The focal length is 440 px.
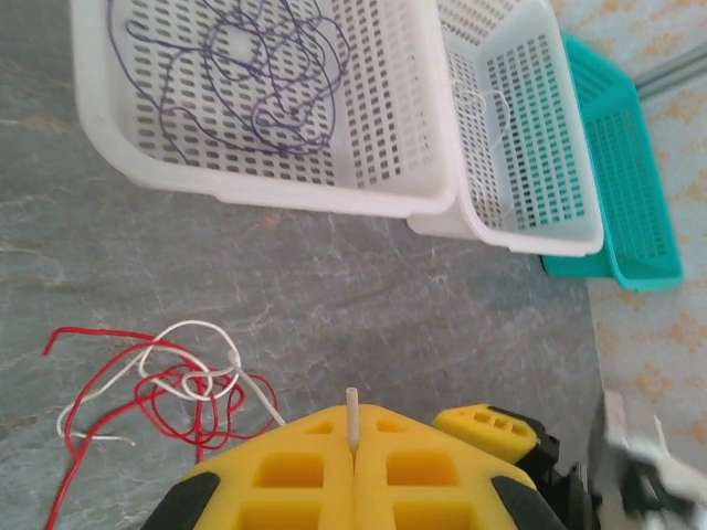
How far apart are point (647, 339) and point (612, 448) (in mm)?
608

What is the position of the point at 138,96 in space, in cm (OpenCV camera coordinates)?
(-14.9, -12.1, 30.7)

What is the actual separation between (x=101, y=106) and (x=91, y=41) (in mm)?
32

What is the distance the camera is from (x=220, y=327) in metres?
0.32

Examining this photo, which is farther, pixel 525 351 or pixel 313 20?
pixel 525 351

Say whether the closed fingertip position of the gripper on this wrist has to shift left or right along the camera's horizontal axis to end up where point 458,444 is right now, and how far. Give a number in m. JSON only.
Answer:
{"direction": "right", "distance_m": 0.018}

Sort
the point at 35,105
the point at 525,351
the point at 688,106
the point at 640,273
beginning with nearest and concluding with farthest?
the point at 35,105 → the point at 525,351 → the point at 640,273 → the point at 688,106

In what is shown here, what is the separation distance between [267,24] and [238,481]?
0.42 metres

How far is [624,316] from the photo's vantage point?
721 millimetres

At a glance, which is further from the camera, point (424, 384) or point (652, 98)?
point (652, 98)

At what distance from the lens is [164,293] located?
0.30 m

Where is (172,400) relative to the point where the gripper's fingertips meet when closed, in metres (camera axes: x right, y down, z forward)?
(-0.117, 0.054, 0.193)

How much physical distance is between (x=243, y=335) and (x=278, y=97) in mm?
209

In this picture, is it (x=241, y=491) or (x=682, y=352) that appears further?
(x=682, y=352)

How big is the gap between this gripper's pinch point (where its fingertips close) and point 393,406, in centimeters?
32.2

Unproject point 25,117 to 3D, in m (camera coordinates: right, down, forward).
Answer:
(-0.201, -0.093, 0.269)

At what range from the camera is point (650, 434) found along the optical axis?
0.667 feet

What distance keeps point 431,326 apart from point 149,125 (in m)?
0.32

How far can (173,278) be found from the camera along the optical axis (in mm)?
303

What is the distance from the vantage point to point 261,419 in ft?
1.05

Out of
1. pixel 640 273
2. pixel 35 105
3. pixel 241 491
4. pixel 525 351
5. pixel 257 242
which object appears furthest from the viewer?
pixel 640 273

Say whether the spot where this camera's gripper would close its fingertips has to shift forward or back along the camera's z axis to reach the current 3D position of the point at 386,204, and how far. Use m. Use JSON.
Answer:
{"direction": "forward", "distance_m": 0.200}

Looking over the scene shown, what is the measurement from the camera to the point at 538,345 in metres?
0.57

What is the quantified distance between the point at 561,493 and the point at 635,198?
2.042 feet

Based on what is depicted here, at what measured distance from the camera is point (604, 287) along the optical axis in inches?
29.56

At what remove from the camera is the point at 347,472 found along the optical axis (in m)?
0.07

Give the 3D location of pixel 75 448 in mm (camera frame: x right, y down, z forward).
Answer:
(-158, 106, 249)
